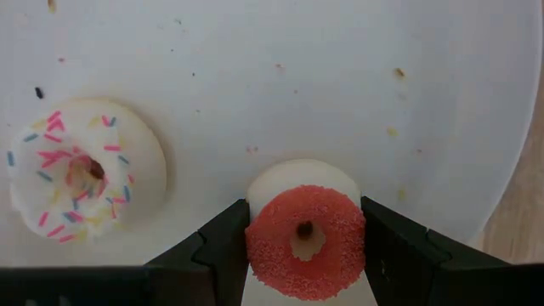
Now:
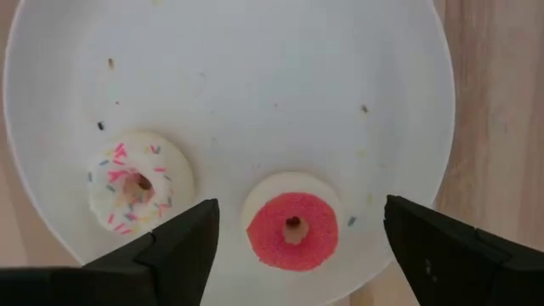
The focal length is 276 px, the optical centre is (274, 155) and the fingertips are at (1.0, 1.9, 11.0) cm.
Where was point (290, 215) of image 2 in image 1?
[300, 219]
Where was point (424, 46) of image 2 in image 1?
out of view
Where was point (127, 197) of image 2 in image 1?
[72, 190]
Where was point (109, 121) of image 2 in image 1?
[50, 85]
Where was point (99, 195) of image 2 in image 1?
[25, 185]
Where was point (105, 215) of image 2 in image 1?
[36, 214]
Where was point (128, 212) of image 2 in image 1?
[71, 211]
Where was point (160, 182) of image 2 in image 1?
[113, 166]
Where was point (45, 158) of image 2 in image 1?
out of view
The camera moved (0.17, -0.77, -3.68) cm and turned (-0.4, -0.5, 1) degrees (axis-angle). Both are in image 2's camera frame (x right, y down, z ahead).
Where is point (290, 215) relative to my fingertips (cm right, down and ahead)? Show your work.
Match in image 1: (300, 219)
Lens distortion: small
Corrected for the turn = (300, 219) rotated by (0.4, 0.5, -1) degrees = (303, 217)
Parallax in x = 303 - 290 = 13 px
Pixels from centre = 303 - 274 = 29 px
Depth = (focal length · move right - pixels from centre · move ahead) / parallax = (276 · 0.17 - 29 · (-3.68)) / 13 = (46.92 - (-106.72)) / 13 = 153.64 / 13 = 11.8 cm
Right of the camera = (x - centre x) · depth / focal length = (290 - 274) · 11.8 / 276 = 0.7 cm
Down from the camera = (y - centre y) · depth / focal length = (215 - 155) · 11.8 / 276 = 2.6 cm
From the fingertips = (right, down, depth) - fingertips = (0.7, 2.6, 11.8) - (1.0, 1.9, 11.0) = (-0.3, 0.7, 0.8) cm
Between the fingers? maybe
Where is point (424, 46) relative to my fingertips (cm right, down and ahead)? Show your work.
Match in image 1: out of view, so can't triangulate
Estimated depth ≈ 11.4 cm
Right of the camera = (x - centre x) · depth / focal length = (424 - 274) · 11.4 / 276 = 6.2 cm
Down from the camera = (y - centre y) · depth / focal length = (46 - 155) · 11.4 / 276 = -4.5 cm
From the fingertips = (right, down, depth) - fingertips = (6.2, -4.5, 11.4) - (1.0, 1.9, 11.0) = (5.2, -6.4, 0.4) cm
Between the fingers? no
